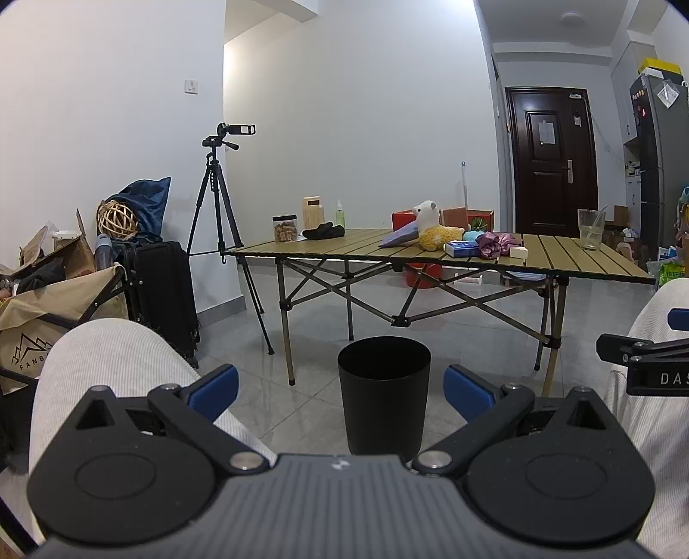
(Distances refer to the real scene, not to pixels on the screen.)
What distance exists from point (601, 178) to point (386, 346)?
13.810 feet

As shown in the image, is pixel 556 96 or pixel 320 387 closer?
pixel 320 387

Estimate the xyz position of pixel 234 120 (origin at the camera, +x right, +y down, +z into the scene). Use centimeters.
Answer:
(-116.3, -185.9, 304.0)

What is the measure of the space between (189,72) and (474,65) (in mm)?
1857

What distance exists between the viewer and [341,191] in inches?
101.44

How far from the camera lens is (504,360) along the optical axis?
3.708 ft

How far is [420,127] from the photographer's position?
2.06 meters

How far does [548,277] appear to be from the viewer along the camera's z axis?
60.2cm

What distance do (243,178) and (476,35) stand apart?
2627 millimetres

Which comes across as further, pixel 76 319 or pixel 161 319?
pixel 161 319

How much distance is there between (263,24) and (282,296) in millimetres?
3263

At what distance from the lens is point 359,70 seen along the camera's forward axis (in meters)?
2.16

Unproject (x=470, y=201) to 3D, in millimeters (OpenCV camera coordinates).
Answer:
(900, -612, 2035)

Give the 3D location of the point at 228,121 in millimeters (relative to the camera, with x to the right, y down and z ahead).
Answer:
(-1249, -1887, 3089)

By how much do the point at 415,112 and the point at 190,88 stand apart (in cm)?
153.8

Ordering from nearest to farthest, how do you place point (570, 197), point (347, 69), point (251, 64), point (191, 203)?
point (191, 203) → point (347, 69) → point (251, 64) → point (570, 197)

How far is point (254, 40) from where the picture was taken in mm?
2608

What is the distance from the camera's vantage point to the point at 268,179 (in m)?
2.98

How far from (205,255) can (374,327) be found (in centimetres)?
103.4

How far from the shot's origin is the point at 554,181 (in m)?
3.36

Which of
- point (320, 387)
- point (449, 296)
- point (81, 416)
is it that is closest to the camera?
point (81, 416)

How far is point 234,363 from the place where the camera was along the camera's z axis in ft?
4.28

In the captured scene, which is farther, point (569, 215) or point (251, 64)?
point (569, 215)
